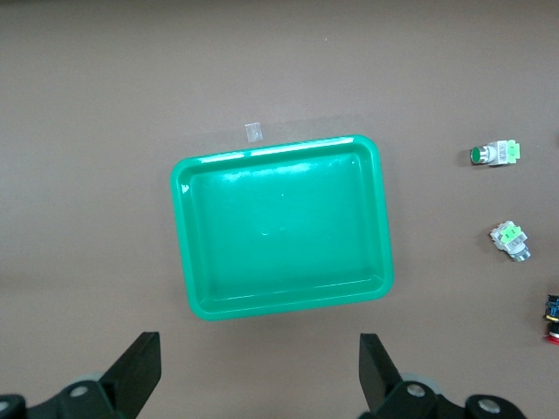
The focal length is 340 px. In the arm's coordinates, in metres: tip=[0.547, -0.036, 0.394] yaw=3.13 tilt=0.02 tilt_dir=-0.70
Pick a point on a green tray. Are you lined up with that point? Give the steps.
Green tray: at (282, 224)
Where the gripper would land: (281, 232)
Gap right in the picture ≈ 0.003 m
Gap up in the picture ≈ 0.013 m
Picture right, in the arm's axes = (cos(yaw), sin(yaw)) = (cos(3.13), sin(3.13)) = (-1.000, 0.012)
Picture up, in the arm's axes = (-sin(yaw), cos(yaw)) = (-0.012, -1.000)
Move = gap right · picture right + gap up · picture up = 0.003 · (-1.000, 0.012) + 0.013 · (-0.012, -1.000) = (-0.003, -0.013) m
Target = tip + move = (0.547, -0.036) + (-0.003, -0.013) = (0.544, -0.049) m
Distance to move = √((-0.003)² + (-0.013)²) = 0.013 m
Lined up (within 0.02 m)? 0.013 < 0.02, so yes
